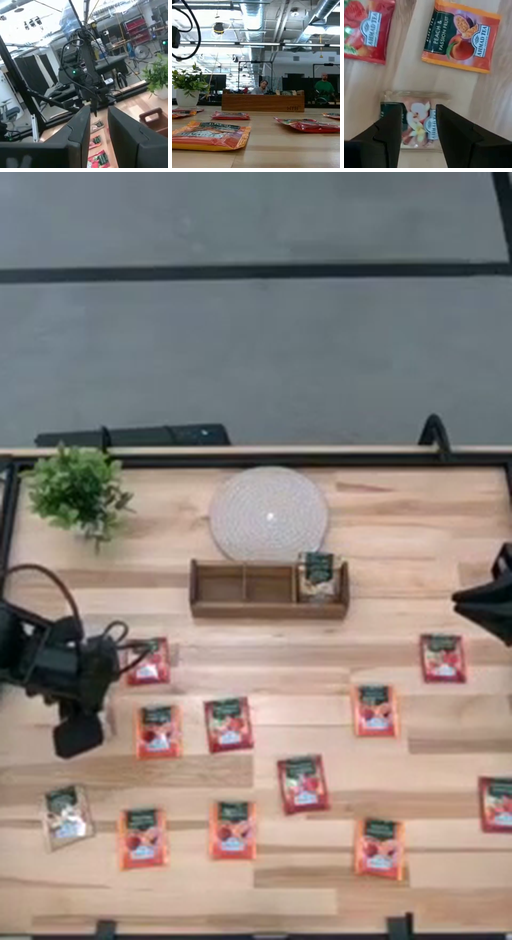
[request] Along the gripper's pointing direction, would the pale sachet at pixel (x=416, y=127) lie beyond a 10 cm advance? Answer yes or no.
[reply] no
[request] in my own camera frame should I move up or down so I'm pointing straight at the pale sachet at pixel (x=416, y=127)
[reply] down
